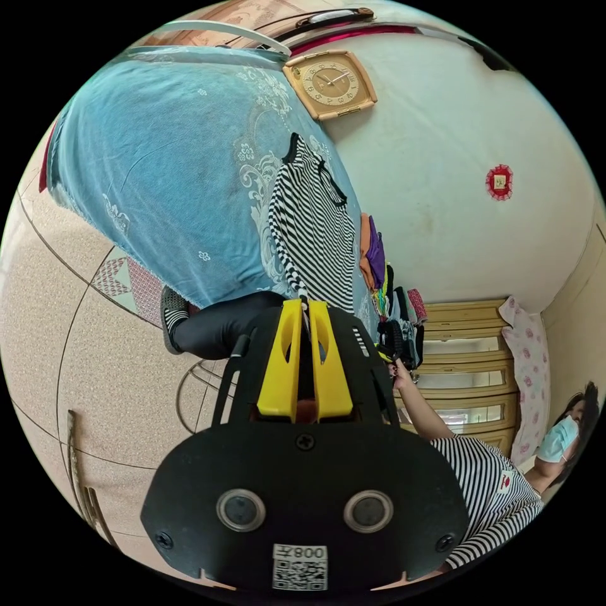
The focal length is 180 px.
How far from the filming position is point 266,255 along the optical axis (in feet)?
0.927

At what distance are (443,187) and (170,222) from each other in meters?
1.274

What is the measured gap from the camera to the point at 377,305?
3.599 feet

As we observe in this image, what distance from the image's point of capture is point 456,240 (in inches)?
38.41

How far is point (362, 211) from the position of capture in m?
1.027

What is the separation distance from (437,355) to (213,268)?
1928 mm

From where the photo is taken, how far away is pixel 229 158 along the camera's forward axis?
0.675 ft

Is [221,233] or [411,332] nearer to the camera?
[221,233]

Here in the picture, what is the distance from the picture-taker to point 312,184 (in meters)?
0.446

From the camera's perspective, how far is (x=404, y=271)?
1.419 m

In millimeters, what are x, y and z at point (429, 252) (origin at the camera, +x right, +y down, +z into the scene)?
(982, -449, 1162)

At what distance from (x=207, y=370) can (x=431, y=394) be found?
5.867 feet

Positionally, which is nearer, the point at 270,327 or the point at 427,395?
the point at 270,327

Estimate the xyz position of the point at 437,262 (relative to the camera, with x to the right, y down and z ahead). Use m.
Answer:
(1.104, -0.391, 1.218)

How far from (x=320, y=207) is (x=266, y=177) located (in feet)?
0.796

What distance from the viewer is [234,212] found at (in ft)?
0.749

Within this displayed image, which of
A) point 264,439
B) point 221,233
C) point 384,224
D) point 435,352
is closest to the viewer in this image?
point 264,439

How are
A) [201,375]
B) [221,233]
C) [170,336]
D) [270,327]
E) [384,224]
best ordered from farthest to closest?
[384,224]
[201,375]
[170,336]
[221,233]
[270,327]

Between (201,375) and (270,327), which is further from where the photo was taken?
(201,375)

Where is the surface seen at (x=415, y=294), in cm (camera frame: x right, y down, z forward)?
(99.7, -13.1, 143.4)

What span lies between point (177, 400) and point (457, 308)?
2.350 metres

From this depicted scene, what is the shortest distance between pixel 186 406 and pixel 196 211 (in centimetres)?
74.0

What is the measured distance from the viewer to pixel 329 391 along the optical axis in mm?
68
